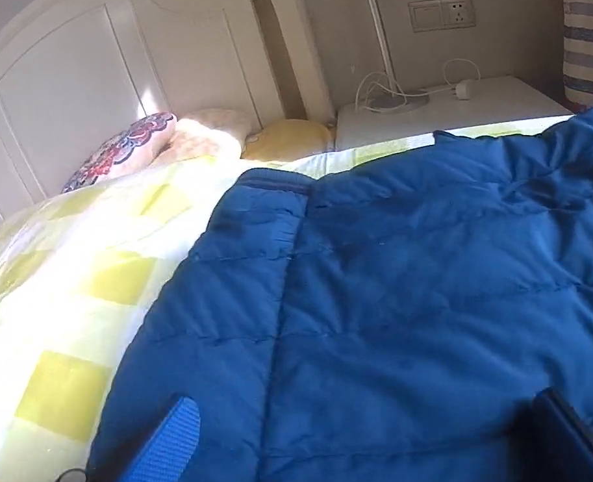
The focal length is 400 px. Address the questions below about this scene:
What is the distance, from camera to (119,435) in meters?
0.121

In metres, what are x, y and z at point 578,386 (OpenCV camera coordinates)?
(0.085, 0.044, 0.095)

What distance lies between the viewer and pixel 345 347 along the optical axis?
0.456 ft

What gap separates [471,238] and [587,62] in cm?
82.7

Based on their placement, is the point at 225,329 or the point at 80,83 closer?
the point at 225,329

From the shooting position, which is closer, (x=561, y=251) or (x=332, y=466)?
(x=332, y=466)

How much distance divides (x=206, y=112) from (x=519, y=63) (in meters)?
0.861

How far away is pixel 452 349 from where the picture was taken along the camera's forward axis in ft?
0.399

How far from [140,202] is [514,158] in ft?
1.063

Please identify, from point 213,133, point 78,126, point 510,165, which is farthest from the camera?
point 78,126

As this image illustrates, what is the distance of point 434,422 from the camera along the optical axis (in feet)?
0.343

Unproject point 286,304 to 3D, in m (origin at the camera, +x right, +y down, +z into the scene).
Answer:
(-0.004, 0.026, 0.165)

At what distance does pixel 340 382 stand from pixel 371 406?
0.015 meters

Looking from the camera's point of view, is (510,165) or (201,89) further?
(201,89)

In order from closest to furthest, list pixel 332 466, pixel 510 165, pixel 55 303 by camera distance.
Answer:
pixel 332 466, pixel 510 165, pixel 55 303

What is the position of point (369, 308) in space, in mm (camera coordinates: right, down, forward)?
(27, 25, 148)

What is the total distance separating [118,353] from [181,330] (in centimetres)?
10.4

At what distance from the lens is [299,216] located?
0.222 metres

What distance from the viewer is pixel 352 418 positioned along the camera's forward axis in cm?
11.6

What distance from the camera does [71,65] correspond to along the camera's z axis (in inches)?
38.62

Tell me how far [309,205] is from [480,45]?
3.204ft

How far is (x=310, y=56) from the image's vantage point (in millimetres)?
952

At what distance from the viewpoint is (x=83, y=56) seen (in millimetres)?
968
